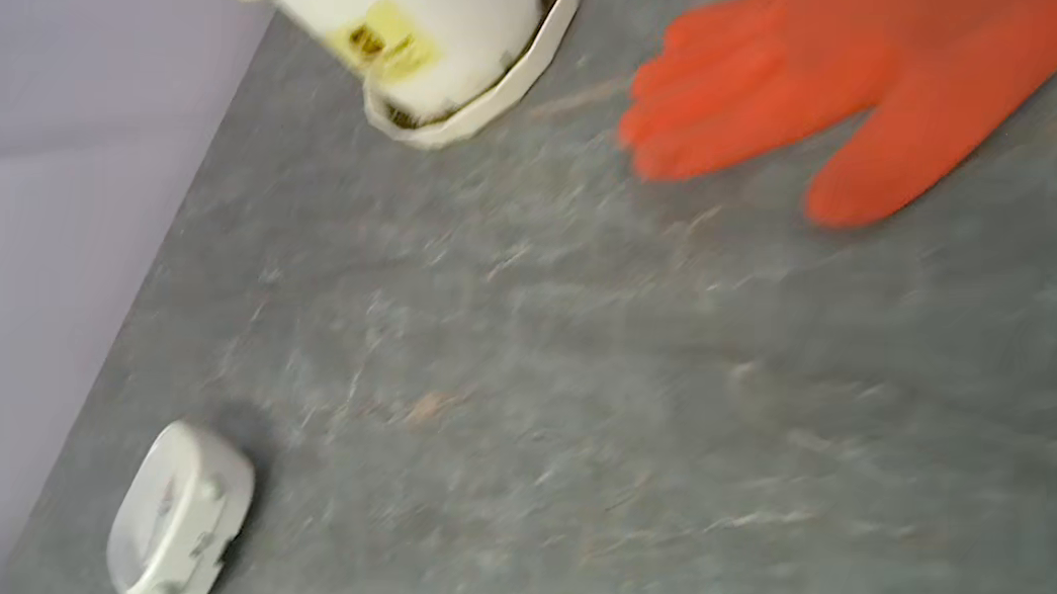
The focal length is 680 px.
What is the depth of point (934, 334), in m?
0.23
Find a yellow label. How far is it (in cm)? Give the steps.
Position in the image: (380, 41)
Opposite edges: (358, 20), (412, 74)
Span in pixels = √((412 - 358)² + (74 - 20)²) = 76 px
True span ≈ 4.2 cm
Distance from the camera = focal length × true span / span in pixels = 680 × 4.2 / 76 = 37.6 cm
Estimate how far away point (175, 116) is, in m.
0.69
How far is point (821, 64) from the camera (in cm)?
26.5
